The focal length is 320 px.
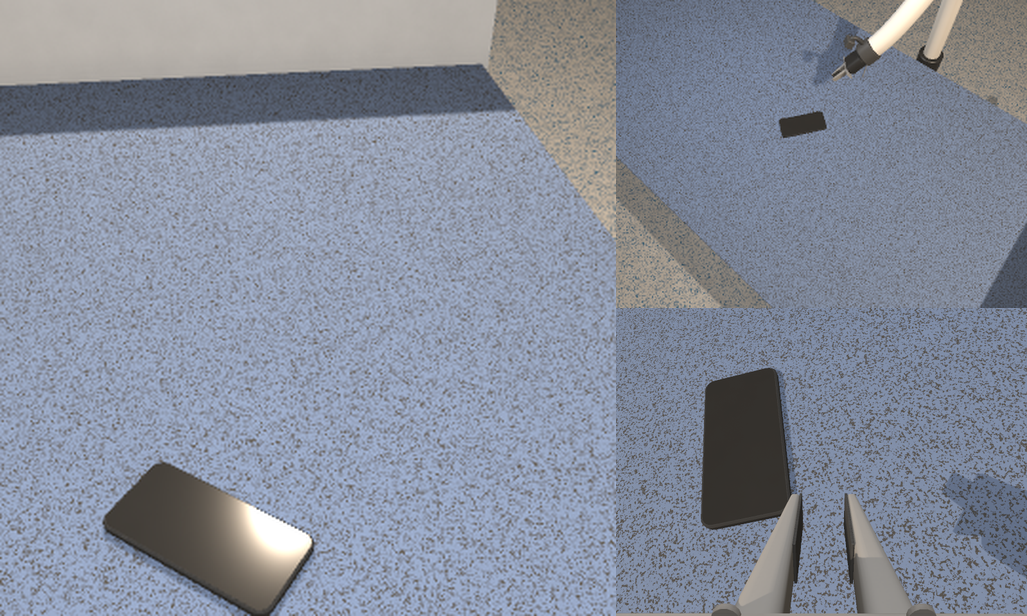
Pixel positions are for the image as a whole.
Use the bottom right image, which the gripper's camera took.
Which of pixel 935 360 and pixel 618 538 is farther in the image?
pixel 935 360

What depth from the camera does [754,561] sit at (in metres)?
0.23

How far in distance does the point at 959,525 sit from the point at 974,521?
0.035 feet

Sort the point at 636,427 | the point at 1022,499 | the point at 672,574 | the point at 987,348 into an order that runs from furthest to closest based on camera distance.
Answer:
the point at 636,427 > the point at 987,348 > the point at 672,574 > the point at 1022,499

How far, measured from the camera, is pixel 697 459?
0.927 ft

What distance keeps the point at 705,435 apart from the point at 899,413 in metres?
0.17

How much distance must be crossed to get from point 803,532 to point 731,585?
0.206ft

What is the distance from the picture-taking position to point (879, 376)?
288mm

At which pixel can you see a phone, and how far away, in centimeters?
(744, 451), 26.8 centimeters

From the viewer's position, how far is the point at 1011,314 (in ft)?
0.96

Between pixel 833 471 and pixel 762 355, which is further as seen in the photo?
pixel 762 355

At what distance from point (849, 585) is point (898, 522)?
0.06 m

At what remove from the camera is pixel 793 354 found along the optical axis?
0.32 metres

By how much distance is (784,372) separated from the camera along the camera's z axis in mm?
311

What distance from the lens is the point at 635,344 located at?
37.3 cm

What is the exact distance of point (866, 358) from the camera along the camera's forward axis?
0.987 feet

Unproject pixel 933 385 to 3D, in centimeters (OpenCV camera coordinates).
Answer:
(9.6, -6.5, 27.4)

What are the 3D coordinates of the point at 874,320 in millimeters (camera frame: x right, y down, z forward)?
(53, -142, 322)
